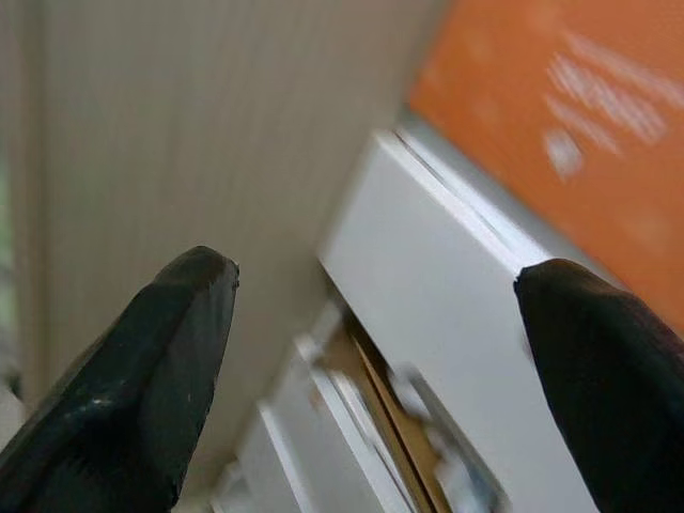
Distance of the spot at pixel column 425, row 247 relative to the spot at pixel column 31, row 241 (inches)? 10.7 inches.
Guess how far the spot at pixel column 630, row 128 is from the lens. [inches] 9.2 inches.
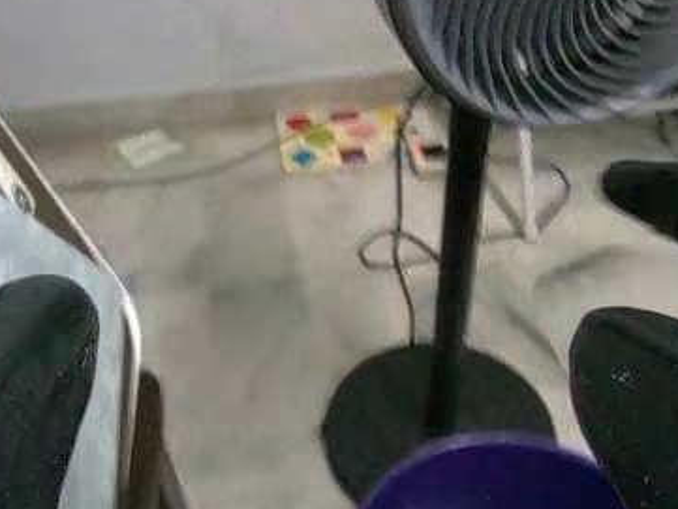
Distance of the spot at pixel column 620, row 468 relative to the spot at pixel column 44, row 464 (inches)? 2.6 inches.
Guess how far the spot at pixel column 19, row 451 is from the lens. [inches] 2.9 inches.
